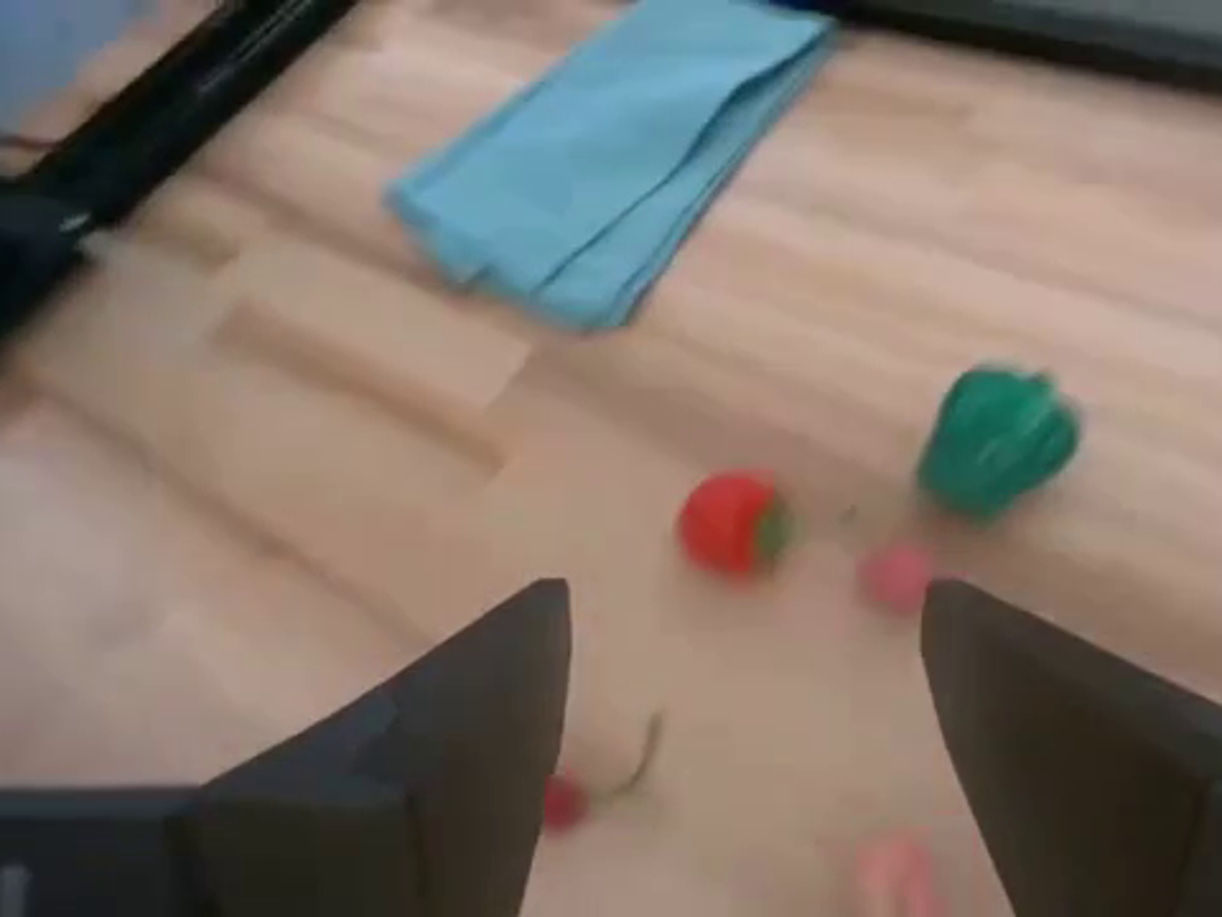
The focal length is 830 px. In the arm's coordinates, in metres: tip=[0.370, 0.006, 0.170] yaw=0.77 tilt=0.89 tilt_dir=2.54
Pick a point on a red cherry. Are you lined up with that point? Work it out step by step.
Red cherry: at (566, 806)
Going straight down, the gripper lands at: (848, 792)
Offset right in the image ≈ -0.096 m
Offset up in the image ≈ -0.003 m
Image right, in the arm's axes = (cos(yaw), sin(yaw)) = (cos(0.77), sin(0.77)) = (0.718, 0.696)
Image up, in the arm's axes = (-sin(yaw), cos(yaw)) = (-0.696, 0.718)
Move = offset right × image right + offset up × image up = -0.096 × (0.718, 0.696) + (-0.003) × (-0.696, 0.718) = (-0.067, -0.069) m
Goal = tip + move = (0.370, 0.006) + (-0.067, -0.069) = (0.303, -0.063) m
Length of the move = √((-0.067)² + (-0.069)²) = 0.096 m
Lined up (within 0.02 m)? 0.096 ≥ 0.02, so no
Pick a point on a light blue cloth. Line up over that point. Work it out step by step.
Light blue cloth: at (553, 205)
Going straight down, the gripper lands at: (848, 792)
Offset right in the image ≈ -0.121 m
Offset up in the image ≈ 0.279 m
Image right, in the arm's axes = (cos(yaw), sin(yaw)) = (cos(0.77), sin(0.77)) = (0.718, 0.696)
Image up, in the arm's axes = (-sin(yaw), cos(yaw)) = (-0.696, 0.718)
Move = offset right × image right + offset up × image up = -0.121 × (0.718, 0.696) + 0.279 × (-0.696, 0.718) = (-0.281, 0.116) m
Goal = tip + move = (0.370, 0.006) + (-0.281, 0.116) = (0.089, 0.122) m
Length of the move = √((-0.281)² + 0.116²) = 0.304 m
Lined up before moving (within 0.02 m)? 0.304 ≥ 0.02, so no
